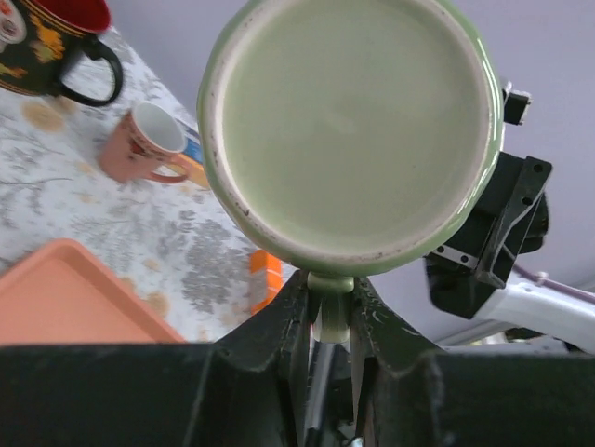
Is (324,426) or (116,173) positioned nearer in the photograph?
(116,173)

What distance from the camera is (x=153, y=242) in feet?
1.628

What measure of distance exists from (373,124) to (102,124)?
51.4cm

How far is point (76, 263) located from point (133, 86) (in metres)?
0.333

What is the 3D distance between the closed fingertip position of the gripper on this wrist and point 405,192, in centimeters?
5.9

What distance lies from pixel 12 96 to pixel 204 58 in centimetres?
33.4

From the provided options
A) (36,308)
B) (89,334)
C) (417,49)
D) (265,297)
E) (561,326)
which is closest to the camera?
(417,49)

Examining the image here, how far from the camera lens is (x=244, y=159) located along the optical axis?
10.4 centimetres

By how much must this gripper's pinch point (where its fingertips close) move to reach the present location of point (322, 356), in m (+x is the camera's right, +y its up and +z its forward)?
(0.029, -0.193, 0.491)

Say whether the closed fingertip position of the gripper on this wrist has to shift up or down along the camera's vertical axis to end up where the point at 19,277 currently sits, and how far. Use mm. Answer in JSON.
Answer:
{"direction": "down", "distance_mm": 24}

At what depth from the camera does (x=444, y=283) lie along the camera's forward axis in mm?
401

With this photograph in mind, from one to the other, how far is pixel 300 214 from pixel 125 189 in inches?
17.78

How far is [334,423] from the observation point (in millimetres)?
580

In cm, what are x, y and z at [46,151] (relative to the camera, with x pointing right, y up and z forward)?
(-26.4, 7.6, 44.8)

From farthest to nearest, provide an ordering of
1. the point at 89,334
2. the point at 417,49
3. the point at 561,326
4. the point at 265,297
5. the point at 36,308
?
the point at 265,297 → the point at 561,326 → the point at 89,334 → the point at 36,308 → the point at 417,49

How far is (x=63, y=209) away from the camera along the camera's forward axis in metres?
0.429

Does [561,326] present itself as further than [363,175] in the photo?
Yes

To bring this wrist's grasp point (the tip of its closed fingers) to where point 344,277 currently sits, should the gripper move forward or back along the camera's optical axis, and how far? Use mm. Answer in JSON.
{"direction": "back", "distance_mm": 32}

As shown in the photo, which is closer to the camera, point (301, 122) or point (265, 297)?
point (301, 122)

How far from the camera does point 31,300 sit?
34.8cm

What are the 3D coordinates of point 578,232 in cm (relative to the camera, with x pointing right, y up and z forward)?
(54.0, -1.7, 71.4)

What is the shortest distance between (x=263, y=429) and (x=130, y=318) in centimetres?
38.7

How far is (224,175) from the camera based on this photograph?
10.5 centimetres

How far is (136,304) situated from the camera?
40.1 centimetres

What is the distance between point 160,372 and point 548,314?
49.8 cm

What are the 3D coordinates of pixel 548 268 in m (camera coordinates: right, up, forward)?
(0.508, -0.091, 0.761)

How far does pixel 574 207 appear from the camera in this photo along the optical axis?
692mm
